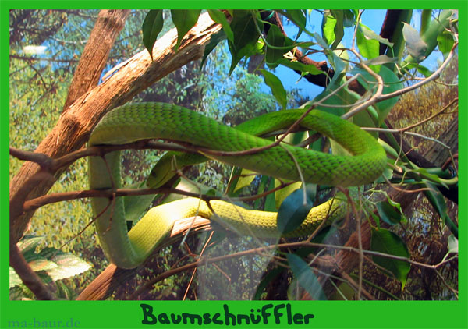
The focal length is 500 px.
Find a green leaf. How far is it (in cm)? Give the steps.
Location: (243, 36)
Edge pixels: (229, 74), (248, 11)
Span in pixels = √((248 - 229)² + (74 - 11)²) = 66 px
True span ≈ 7.0 cm
Distance from the camera = focal length × true span / span in pixels = 500 × 7.0 / 66 = 53.0 cm
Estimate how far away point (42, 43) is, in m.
0.570
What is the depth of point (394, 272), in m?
0.532
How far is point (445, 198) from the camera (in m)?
0.568
